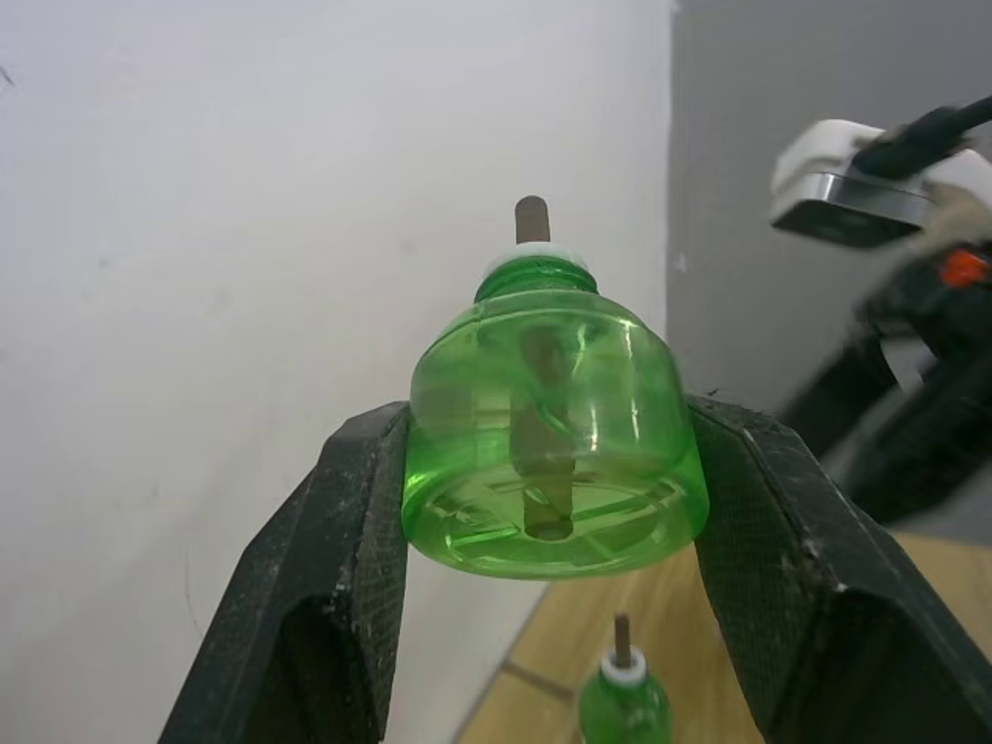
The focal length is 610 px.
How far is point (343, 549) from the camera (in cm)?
6.2
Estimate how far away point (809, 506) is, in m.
0.064
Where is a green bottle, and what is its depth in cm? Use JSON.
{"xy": [552, 458], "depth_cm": 7.5}
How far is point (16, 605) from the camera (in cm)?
15.0
